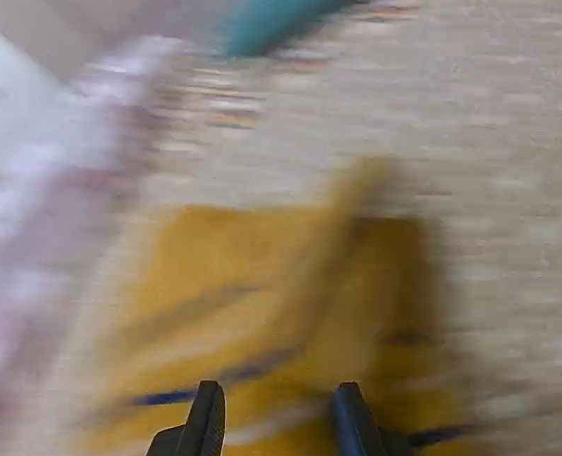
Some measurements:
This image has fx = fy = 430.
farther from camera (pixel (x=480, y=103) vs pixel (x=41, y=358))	pixel (x=41, y=358)
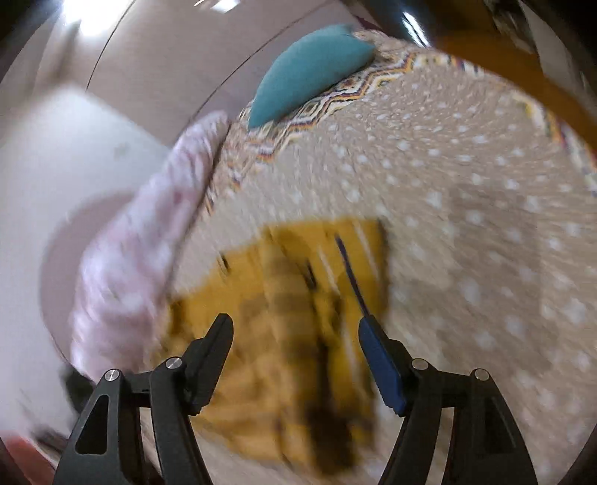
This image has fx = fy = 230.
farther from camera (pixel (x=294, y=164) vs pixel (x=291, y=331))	pixel (x=294, y=164)
